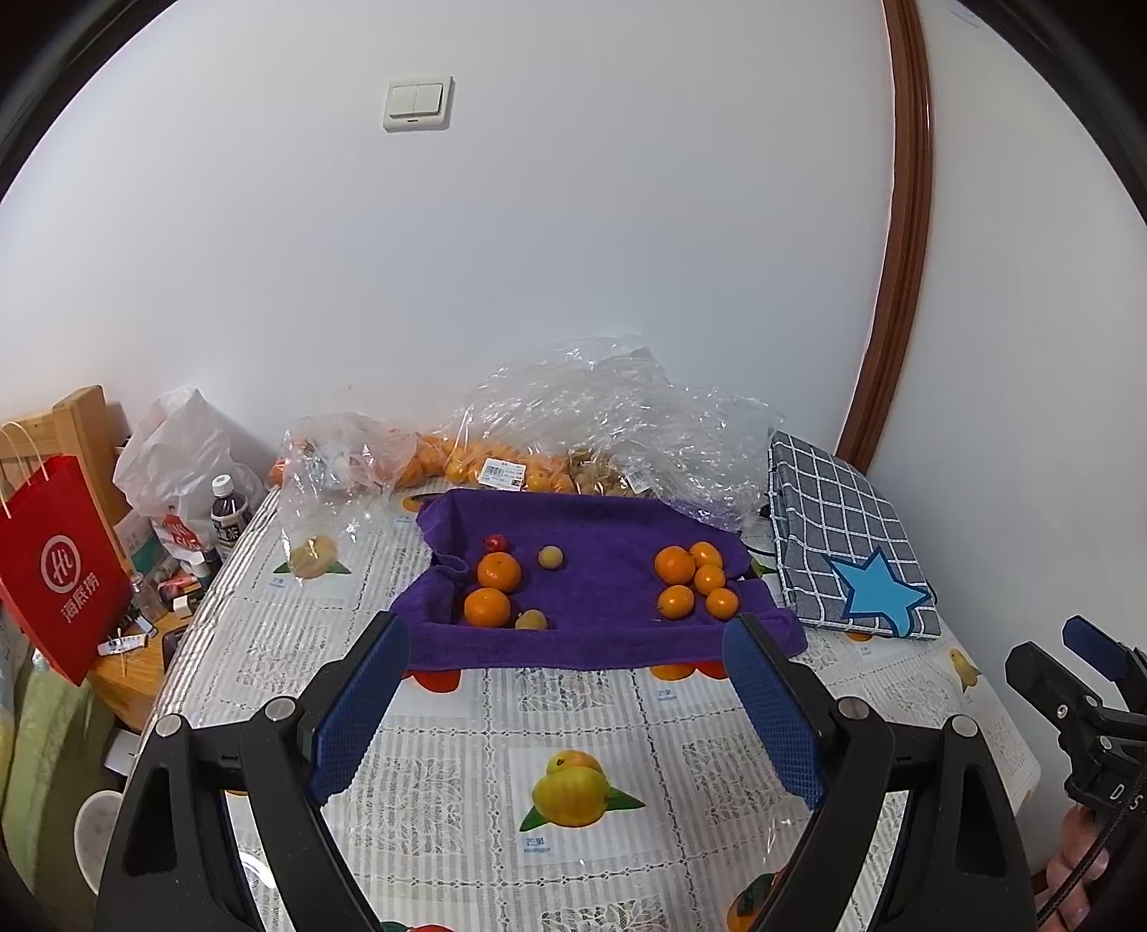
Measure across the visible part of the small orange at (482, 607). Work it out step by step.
True span ~ 4.1 cm
Opposite edges: (463, 607), (510, 607)
Span in the image = 510 - 463 = 47 px
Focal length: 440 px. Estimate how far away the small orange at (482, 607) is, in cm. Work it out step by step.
Depth = focal length * true span / span in the image = 440 * 4.1 / 47 = 38.4 cm
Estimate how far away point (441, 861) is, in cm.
20.1
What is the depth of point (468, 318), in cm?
56.8
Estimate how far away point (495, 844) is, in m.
0.218
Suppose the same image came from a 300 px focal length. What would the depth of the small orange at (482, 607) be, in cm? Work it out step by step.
Depth = focal length * true span / span in the image = 300 * 4.1 / 47 = 26.2 cm
